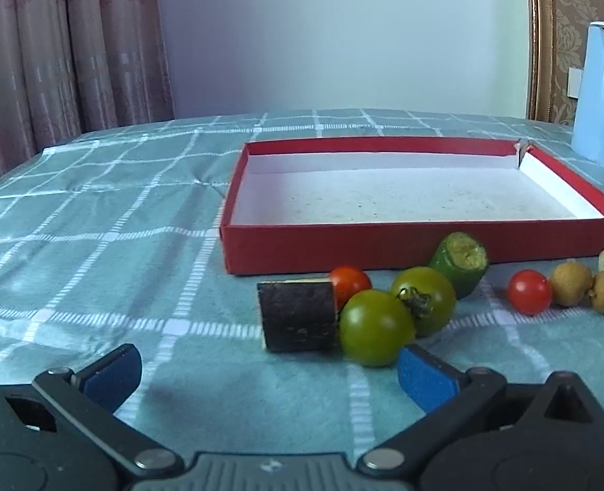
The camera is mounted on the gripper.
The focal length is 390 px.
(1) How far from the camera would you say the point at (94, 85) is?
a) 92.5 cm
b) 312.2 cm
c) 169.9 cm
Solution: a
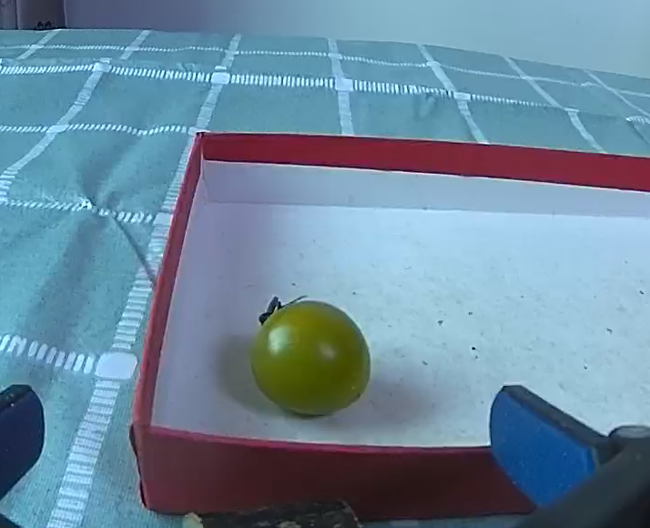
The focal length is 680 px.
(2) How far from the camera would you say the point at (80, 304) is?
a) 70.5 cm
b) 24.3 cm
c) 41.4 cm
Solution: b
